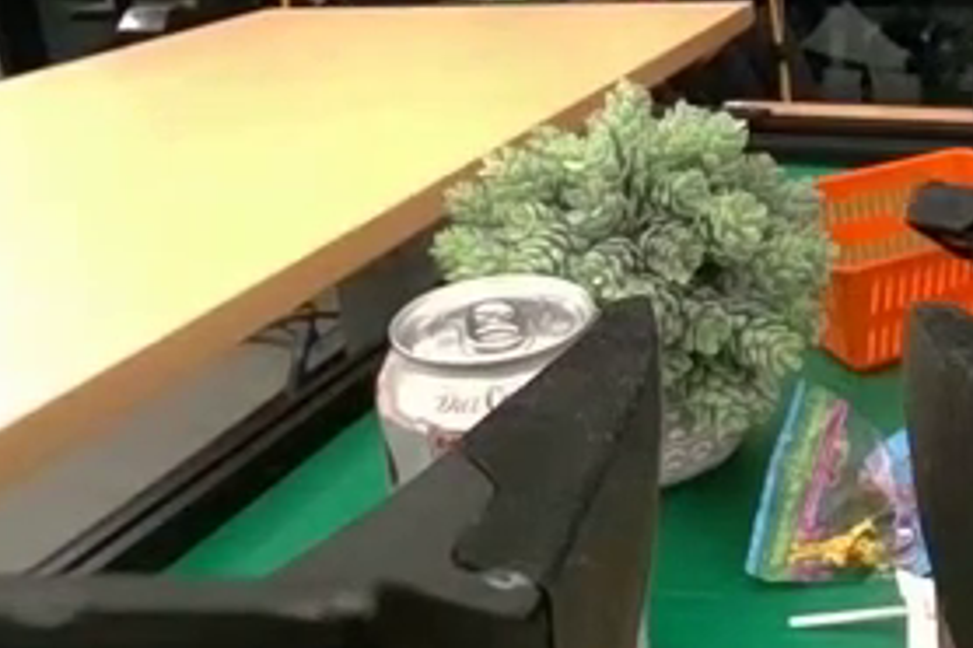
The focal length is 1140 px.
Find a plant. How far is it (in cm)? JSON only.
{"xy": [631, 208], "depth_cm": 39.4}
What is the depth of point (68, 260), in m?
0.676
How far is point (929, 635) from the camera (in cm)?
32.1
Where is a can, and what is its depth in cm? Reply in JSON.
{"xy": [484, 331], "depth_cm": 29.8}
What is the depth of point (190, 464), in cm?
45.4
